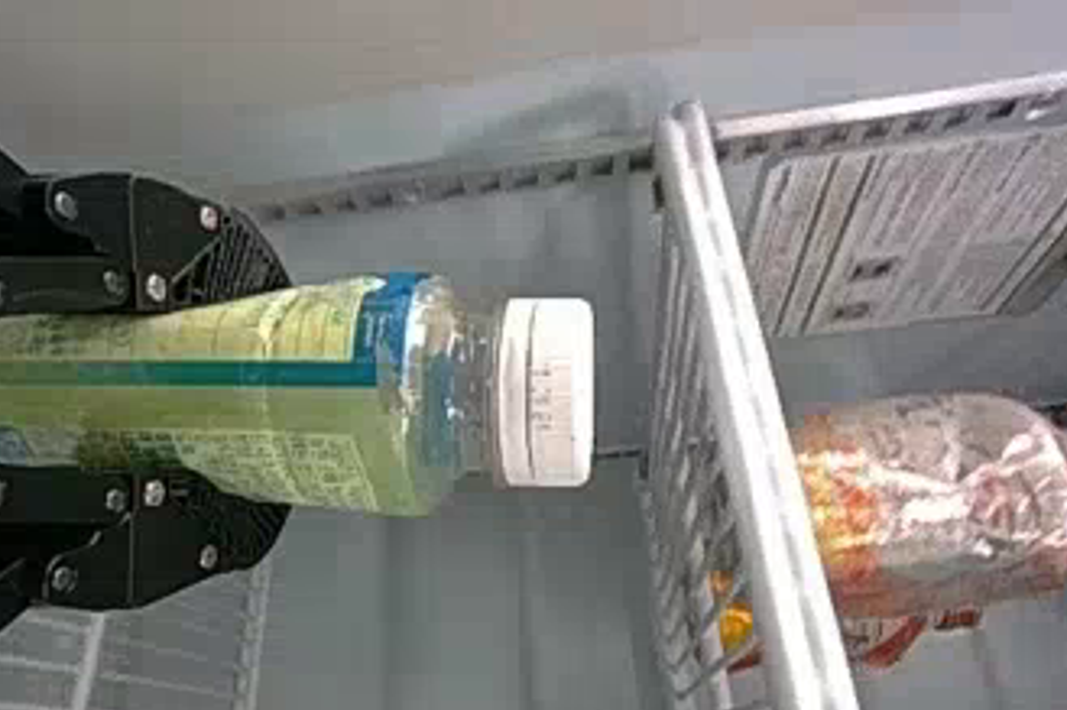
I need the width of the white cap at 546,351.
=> 1.9 cm
